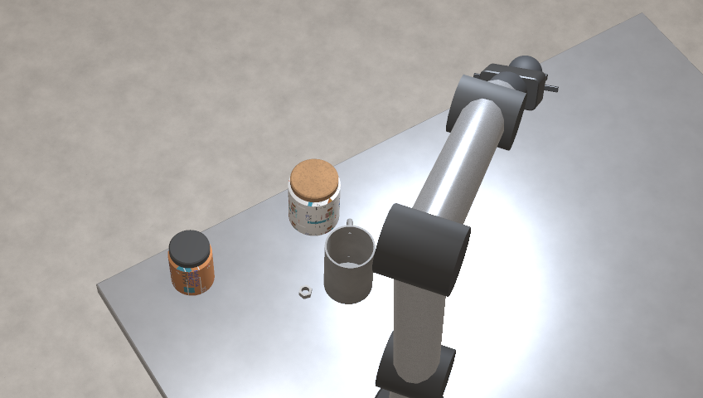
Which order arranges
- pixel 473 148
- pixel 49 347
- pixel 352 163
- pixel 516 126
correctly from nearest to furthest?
pixel 473 148
pixel 516 126
pixel 352 163
pixel 49 347

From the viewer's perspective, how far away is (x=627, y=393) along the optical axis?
88.03 inches

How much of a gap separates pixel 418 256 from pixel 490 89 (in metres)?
0.445

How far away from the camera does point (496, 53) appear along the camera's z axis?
11.340ft

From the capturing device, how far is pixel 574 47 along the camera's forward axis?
8.633 ft

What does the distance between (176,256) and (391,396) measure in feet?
1.345

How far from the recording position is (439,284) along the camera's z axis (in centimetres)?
165.0

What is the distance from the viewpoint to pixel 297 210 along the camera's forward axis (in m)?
2.330

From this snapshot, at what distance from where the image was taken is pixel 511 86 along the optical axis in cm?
209.1

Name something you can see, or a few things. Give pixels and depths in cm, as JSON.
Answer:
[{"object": "jar", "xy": [314, 197], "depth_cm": 229.1}]

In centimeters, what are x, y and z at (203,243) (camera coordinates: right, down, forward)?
(-23.3, 7.0, 225.2)

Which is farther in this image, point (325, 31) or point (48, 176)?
point (325, 31)

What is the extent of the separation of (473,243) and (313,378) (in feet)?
1.203

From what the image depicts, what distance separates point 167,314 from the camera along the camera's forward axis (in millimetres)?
2291

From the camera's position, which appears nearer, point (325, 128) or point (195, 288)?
point (195, 288)

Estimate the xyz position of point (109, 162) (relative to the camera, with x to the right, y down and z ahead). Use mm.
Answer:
(-549, -84, 3243)

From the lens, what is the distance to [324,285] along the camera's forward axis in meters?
2.321

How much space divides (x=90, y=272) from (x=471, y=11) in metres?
1.153
